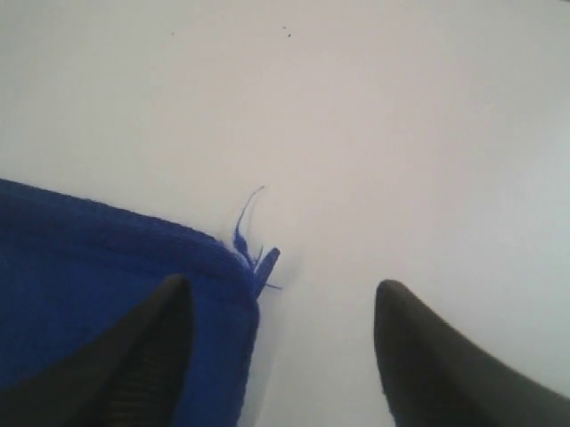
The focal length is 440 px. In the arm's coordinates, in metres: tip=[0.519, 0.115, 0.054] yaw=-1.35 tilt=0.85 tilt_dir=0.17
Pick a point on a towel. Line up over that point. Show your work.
Towel: at (89, 249)
Spot straight below the gripper: (270, 345)
Gap right in the picture ≈ -0.072 m
Gap up in the picture ≈ 0.034 m
Picture right, in the arm's axes = (cos(yaw), sin(yaw)) = (cos(-1.35), sin(-1.35)) = (0.219, -0.976)
Picture up, in the arm's axes = (-sin(yaw), cos(yaw)) = (0.976, 0.219)
Move = gap right · picture right + gap up · picture up = -0.072 · (0.219, -0.976) + 0.034 · (0.976, 0.219) = (0.017, 0.078) m
New position = tip + move = (0.519, 0.115) + (0.017, 0.078) = (0.536, 0.193) m
Distance to move = √(0.017² + 0.078²) = 0.080 m
Already lined up (within 0.02 m)? 0.080 ≥ 0.02, so no
